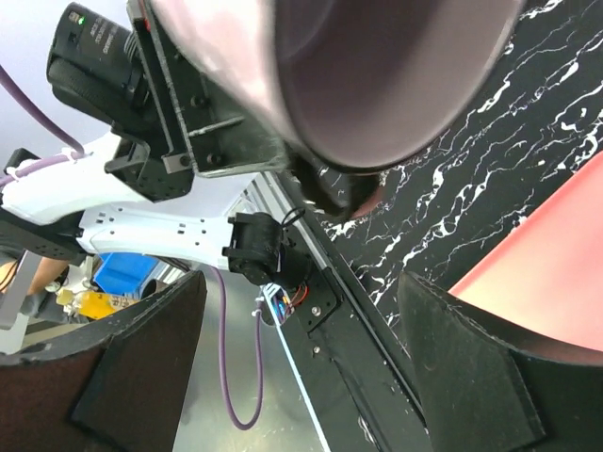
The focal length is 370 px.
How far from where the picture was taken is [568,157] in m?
0.392

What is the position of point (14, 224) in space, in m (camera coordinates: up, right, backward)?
(0.006, -0.330, -0.413)

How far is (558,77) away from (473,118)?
101 mm

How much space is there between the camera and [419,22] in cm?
12.1

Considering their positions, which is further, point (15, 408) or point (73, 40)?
point (73, 40)

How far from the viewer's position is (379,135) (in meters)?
0.113

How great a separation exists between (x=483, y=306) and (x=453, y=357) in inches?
13.22

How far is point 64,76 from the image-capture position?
24.0 centimetres

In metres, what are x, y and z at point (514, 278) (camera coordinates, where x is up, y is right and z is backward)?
(-0.050, 0.216, -0.378)

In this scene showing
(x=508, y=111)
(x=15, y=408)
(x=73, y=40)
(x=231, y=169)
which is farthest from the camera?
(x=508, y=111)

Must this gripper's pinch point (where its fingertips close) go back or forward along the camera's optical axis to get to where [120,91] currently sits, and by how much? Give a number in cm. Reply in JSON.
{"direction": "forward", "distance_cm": 10.2}

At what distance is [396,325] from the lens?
1.485ft

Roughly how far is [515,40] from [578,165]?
0.727 ft

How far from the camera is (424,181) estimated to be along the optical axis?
1.668 ft

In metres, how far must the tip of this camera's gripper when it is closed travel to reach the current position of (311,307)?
0.409

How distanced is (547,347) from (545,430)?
0.054 ft

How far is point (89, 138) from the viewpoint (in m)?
0.638

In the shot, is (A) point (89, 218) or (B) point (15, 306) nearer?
(A) point (89, 218)

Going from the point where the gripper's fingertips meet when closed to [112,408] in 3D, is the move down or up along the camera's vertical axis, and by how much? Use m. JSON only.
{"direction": "down", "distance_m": 0.018}

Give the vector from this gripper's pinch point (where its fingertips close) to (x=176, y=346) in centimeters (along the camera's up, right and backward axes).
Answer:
(-1.6, -3.8, 3.6)

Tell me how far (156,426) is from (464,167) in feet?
1.537

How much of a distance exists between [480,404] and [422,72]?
0.321 feet

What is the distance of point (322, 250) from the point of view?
59.1 centimetres

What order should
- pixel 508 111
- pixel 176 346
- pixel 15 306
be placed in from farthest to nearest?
1. pixel 15 306
2. pixel 508 111
3. pixel 176 346

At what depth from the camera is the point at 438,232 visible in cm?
46.3

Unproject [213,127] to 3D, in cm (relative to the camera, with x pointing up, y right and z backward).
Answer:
(5.1, -4.6, -18.4)

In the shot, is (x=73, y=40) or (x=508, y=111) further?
(x=508, y=111)
